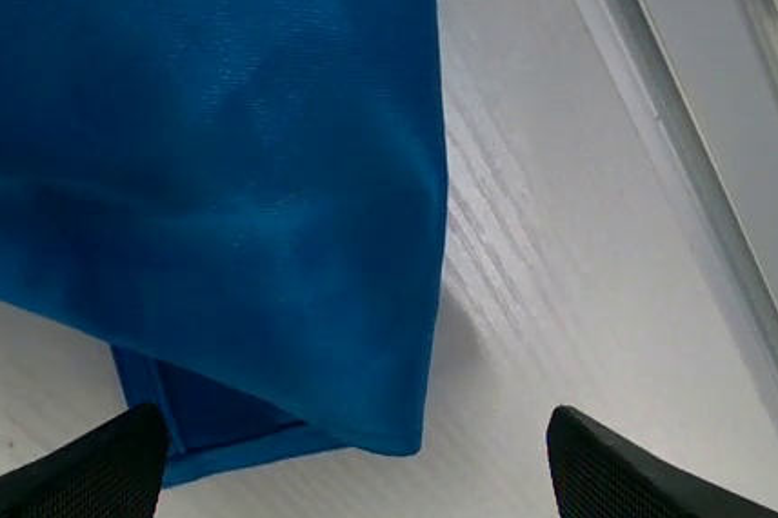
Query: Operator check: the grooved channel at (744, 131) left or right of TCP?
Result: Right.
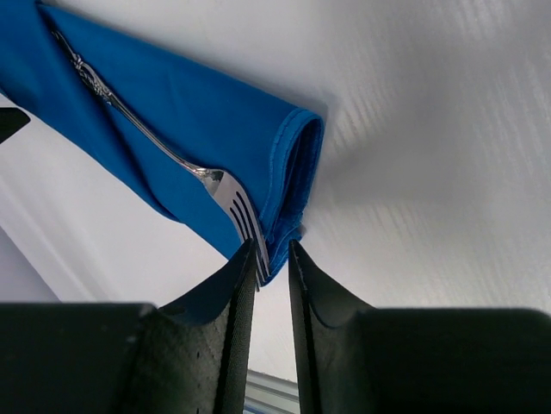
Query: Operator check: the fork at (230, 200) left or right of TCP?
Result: Left.
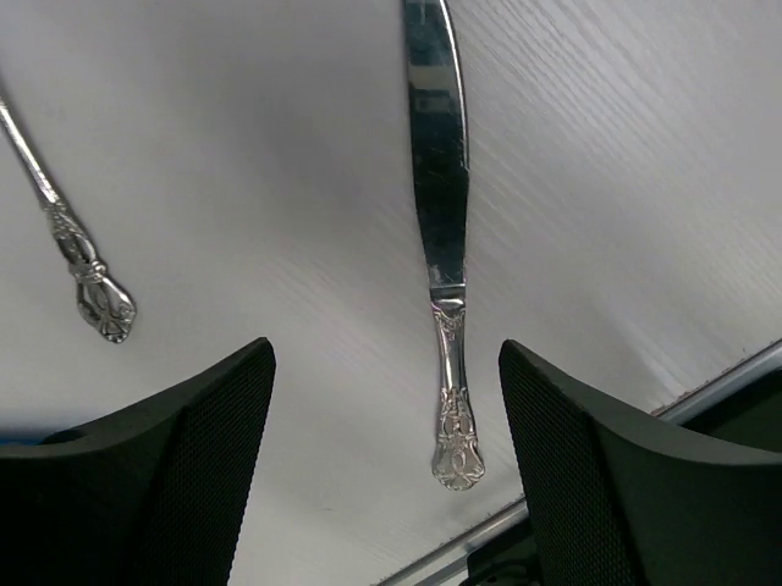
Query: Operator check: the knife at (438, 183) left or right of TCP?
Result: Right.
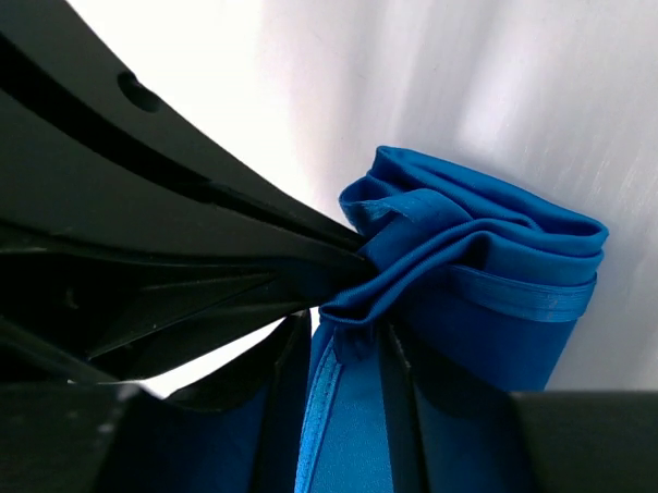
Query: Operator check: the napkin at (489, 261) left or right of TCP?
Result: Right.
